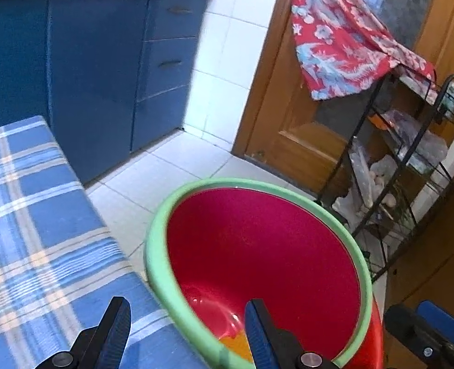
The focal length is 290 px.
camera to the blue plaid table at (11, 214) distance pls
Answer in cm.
19.5

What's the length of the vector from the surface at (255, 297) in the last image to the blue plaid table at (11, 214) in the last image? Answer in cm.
37.6

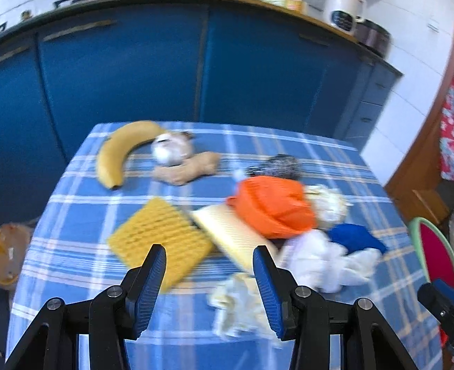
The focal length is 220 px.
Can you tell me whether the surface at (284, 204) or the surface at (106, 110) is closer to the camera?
surface at (284, 204)

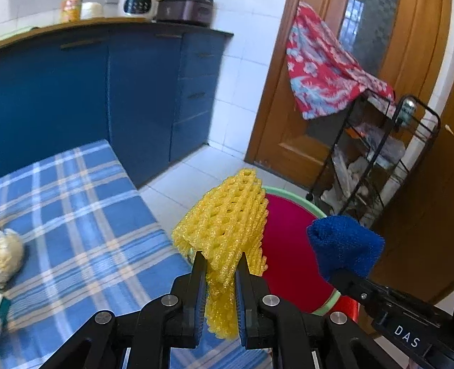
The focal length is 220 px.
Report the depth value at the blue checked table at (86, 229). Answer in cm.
21.5

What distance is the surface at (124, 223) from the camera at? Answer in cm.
23.5

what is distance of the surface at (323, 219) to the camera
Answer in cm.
15.1

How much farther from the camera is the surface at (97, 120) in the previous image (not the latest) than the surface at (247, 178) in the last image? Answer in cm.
29.1

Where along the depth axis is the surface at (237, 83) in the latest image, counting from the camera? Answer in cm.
120.4

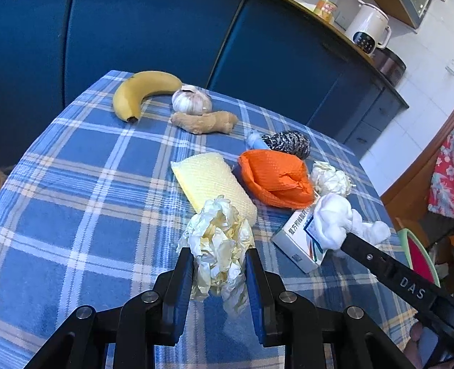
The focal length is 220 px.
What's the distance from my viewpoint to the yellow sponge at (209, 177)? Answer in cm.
19.3

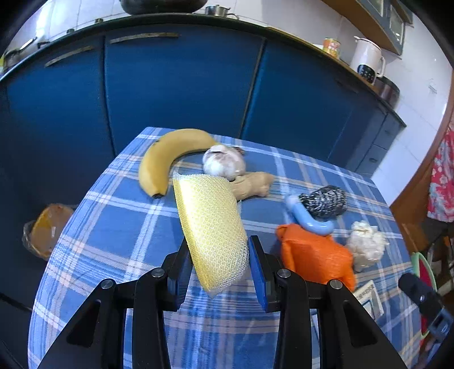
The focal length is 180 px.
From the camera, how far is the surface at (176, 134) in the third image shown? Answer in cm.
112.8

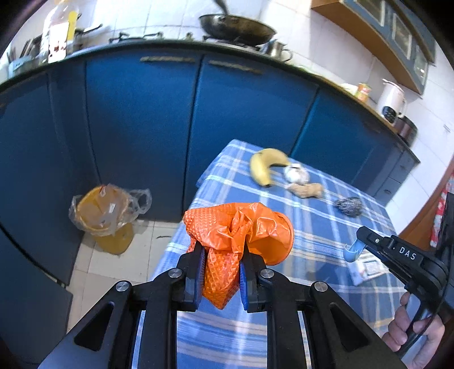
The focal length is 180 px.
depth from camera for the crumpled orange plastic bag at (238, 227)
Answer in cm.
10.2

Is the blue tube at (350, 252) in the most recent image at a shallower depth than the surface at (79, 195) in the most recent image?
Yes.

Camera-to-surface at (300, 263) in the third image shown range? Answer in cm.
38.8

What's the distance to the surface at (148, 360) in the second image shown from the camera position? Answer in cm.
12.3

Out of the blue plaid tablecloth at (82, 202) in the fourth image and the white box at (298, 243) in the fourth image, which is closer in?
blue plaid tablecloth

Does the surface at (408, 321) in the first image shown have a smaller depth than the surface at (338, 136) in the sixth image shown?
Yes.

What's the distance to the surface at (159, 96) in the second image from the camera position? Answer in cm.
48.2

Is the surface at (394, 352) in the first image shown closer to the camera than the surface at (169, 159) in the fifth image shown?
No.

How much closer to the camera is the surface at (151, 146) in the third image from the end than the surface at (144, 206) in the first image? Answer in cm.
77.4

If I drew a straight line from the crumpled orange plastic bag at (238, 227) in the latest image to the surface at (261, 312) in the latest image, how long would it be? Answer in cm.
12.4

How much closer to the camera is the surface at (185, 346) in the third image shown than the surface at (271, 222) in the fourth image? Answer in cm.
15.7

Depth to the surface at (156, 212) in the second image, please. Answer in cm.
20.7

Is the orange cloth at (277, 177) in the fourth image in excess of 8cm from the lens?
Yes.

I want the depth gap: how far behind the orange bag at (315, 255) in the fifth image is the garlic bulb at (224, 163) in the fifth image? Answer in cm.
9.4

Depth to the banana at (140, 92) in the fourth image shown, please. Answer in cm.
25.7

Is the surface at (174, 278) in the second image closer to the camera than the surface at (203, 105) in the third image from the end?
Yes.

